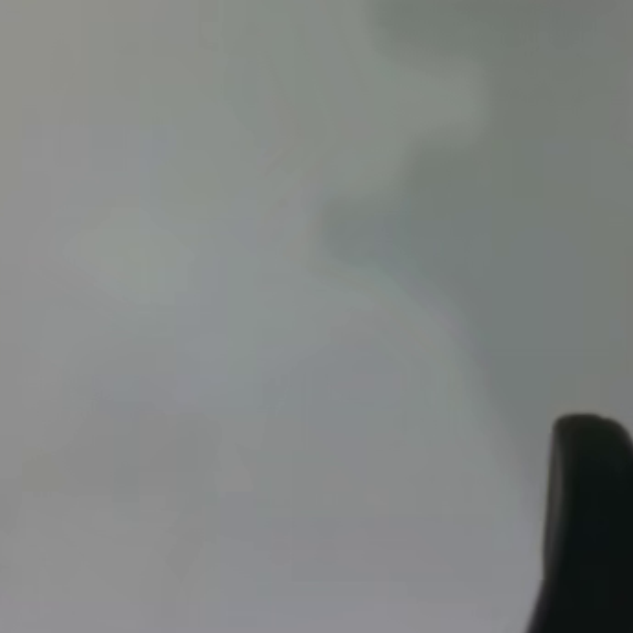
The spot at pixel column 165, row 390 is 0.0 cm above the table.
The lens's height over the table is 38.2 cm.
